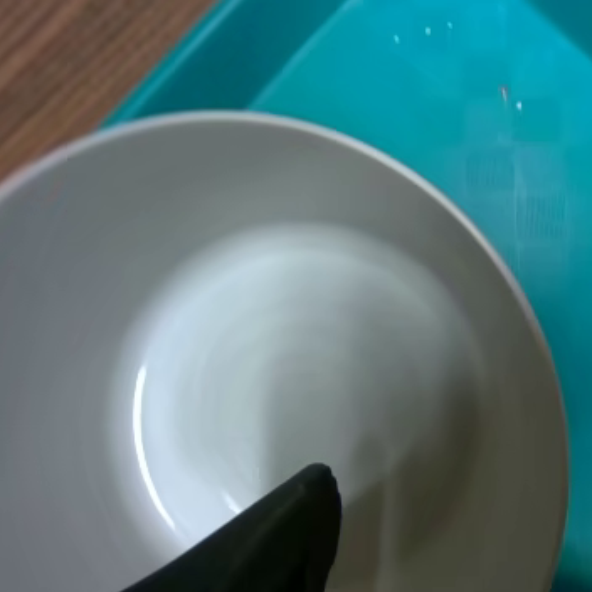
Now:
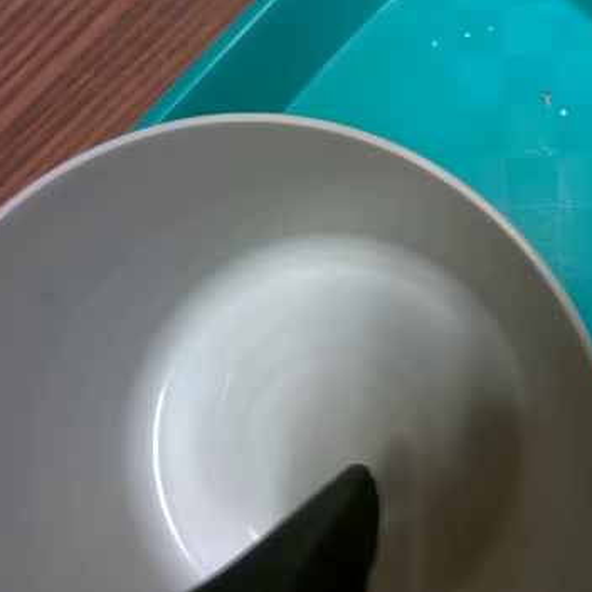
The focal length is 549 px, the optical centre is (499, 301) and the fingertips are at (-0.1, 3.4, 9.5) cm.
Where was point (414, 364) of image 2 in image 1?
[385, 345]
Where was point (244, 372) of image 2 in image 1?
[221, 354]
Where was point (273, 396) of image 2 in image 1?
[249, 376]
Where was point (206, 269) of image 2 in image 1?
[182, 257]
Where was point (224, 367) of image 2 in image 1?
[202, 349]
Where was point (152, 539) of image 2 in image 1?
[135, 511]
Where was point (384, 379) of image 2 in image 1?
[357, 358]
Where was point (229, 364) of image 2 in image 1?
[206, 346]
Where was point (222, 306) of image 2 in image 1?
[199, 292]
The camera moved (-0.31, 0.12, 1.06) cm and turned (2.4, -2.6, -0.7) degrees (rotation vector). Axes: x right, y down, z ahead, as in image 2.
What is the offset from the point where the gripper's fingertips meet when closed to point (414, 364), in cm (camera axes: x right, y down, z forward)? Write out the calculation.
Same point in image 1: (385, 345)
Lens distortion: small
Without the rotation = (385, 345) rotated by (-2.4, 2.6, 0.7) degrees = (410, 367)
Parallax in x = 410 - 414 = -4 px, too small to triangulate
Depth by eye: about 12.2 cm
Right of the camera = (x - centre x) * depth / focal length = (414 - 499) * 12.2 / 549 = -1.9 cm
Down from the camera = (y - centre y) * depth / focal length = (364 - 301) * 12.2 / 549 = 1.4 cm
Offset = (right, down, depth) - fingertips = (-1.9, 1.4, 12.2) - (-0.1, 3.4, 9.5) = (-1.8, -2.0, 2.7) cm
Would the fingertips close on that exact spot? no
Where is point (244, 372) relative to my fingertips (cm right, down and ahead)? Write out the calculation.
Same point in image 1: (221, 354)
Lens distortion: small
Without the rotation = (221, 354) rotated by (-2.4, 2.6, 0.7) degrees = (250, 373)
Parallax in x = 250 - 244 = 6 px, too small to triangulate
Depth by eye: about 12.4 cm
Right of the camera = (x - centre x) * depth / focal length = (244 - 499) * 12.4 / 549 = -5.8 cm
Down from the camera = (y - centre y) * depth / focal length = (372 - 301) * 12.4 / 549 = 1.6 cm
Offset = (right, down, depth) - fingertips = (-5.8, 1.6, 12.4) - (-0.1, 3.4, 9.5) = (-5.7, -1.8, 2.9) cm
Would the fingertips close on that exact spot? no
